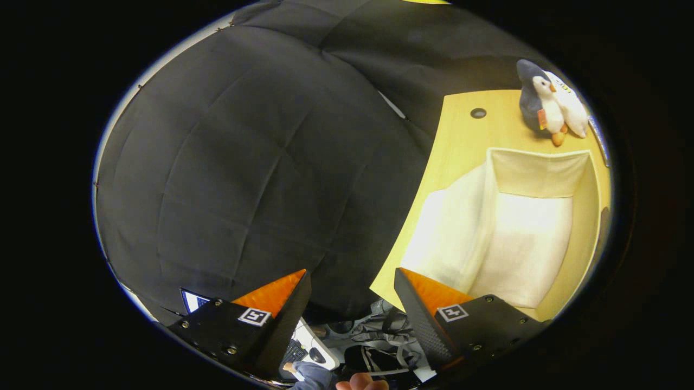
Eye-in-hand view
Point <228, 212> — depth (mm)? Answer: 514
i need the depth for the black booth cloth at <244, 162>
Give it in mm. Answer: 518
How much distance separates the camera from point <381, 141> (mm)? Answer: 765
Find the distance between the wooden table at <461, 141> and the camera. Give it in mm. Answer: 412
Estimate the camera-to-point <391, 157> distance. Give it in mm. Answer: 809
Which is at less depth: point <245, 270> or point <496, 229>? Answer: point <496, 229>
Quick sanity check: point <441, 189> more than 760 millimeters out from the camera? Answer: no
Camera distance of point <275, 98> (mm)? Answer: 511
